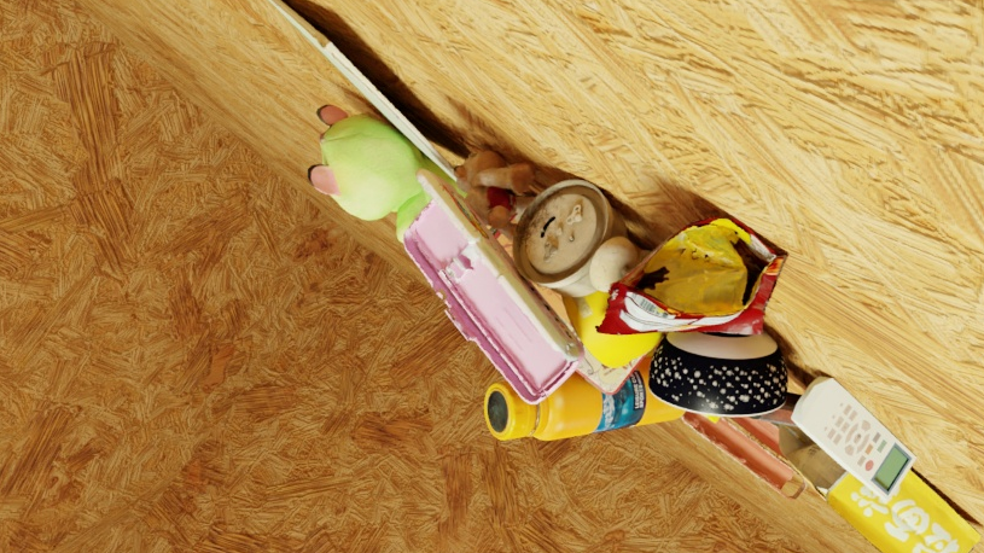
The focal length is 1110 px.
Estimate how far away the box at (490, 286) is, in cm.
94.8
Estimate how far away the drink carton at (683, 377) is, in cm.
130.9
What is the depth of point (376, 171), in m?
1.184
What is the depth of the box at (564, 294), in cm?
112.2
